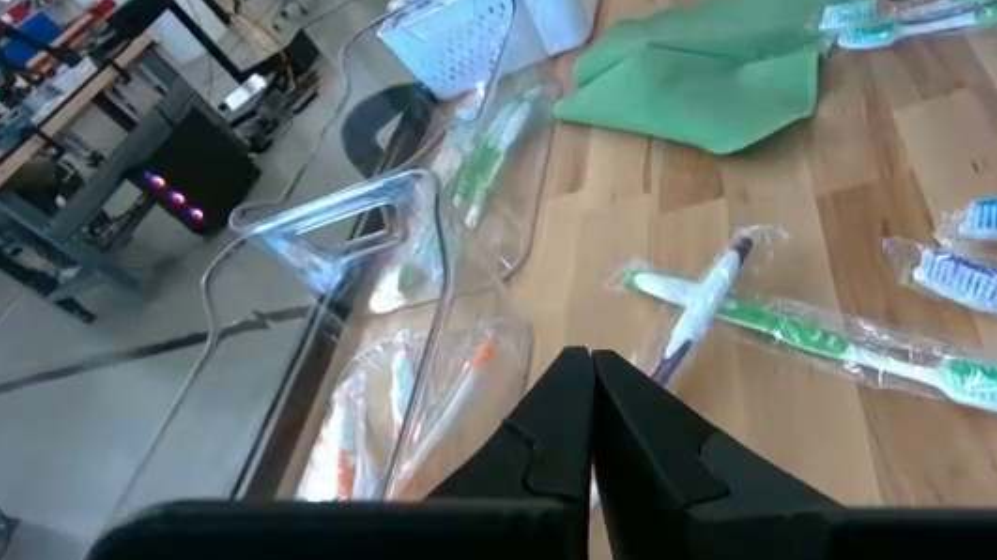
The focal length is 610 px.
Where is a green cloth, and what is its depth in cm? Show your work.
Pixel: (697, 72)
Edges: (561, 118), (822, 48)
Size in the image = sqrt((822 - 561)^2 + (118 - 48)^2) = 270 px
Physical size ≈ 18.0 cm
Depth = focal length * physical size / size in the image = 610 * 18.0 / 270 = 40.7 cm
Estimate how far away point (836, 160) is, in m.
0.310
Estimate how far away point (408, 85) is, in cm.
58.6
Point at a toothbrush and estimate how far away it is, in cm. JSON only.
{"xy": [981, 386], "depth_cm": 20.0}
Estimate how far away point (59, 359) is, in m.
3.098
